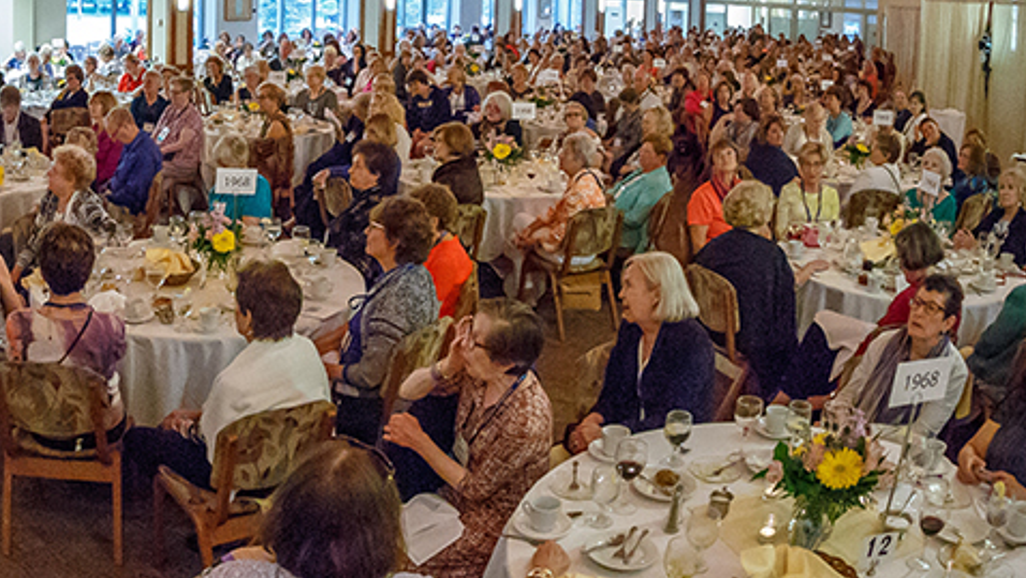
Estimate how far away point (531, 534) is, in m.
3.219
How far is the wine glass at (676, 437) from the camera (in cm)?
378.1
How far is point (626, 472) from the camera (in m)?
3.543
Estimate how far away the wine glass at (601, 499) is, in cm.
339.5
